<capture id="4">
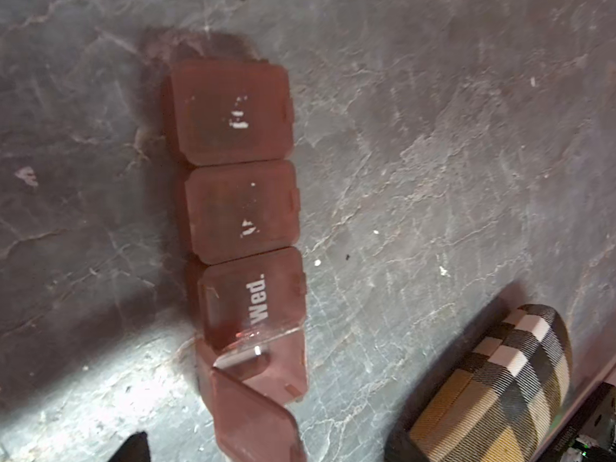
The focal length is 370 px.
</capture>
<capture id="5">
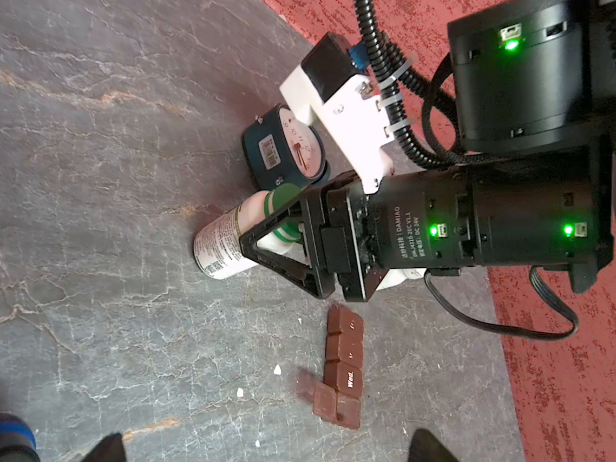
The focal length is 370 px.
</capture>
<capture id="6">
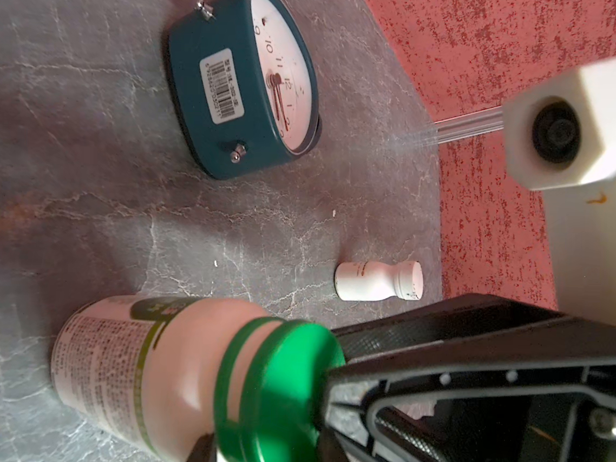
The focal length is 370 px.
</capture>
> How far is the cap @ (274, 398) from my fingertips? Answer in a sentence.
The distance separating the cap @ (274, 398) from the fingertips is 16 millimeters.
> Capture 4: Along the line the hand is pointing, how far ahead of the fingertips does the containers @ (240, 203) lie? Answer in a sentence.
The fingertips would come level with the containers @ (240, 203) after a forward move of 49 millimeters.
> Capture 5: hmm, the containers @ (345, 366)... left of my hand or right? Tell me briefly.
The containers @ (345, 366) are positioned to the gripper's right.
